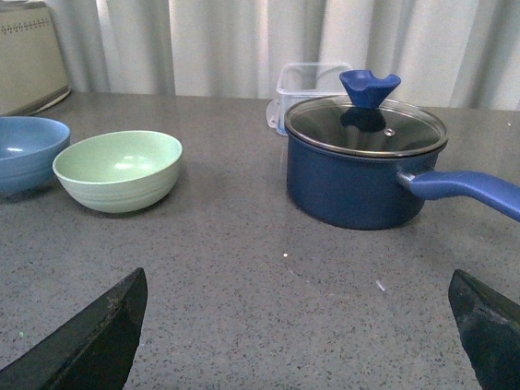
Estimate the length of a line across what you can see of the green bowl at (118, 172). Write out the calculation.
Physical size ≈ 12.6 cm
Edges: (54, 171), (179, 171)
Apparent size = 179 - 54 = 125 px
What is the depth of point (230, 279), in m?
0.32
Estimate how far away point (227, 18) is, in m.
0.72
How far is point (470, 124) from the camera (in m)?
0.66
